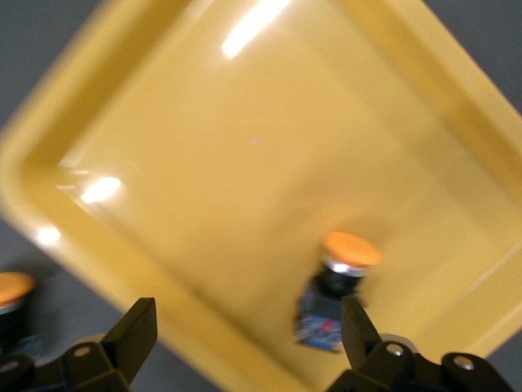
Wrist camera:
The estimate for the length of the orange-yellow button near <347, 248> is 4.2 cm.
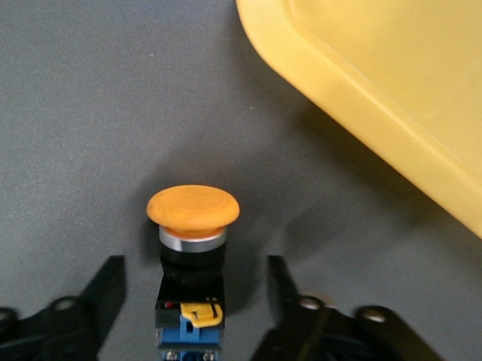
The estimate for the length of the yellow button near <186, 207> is 3.7 cm.
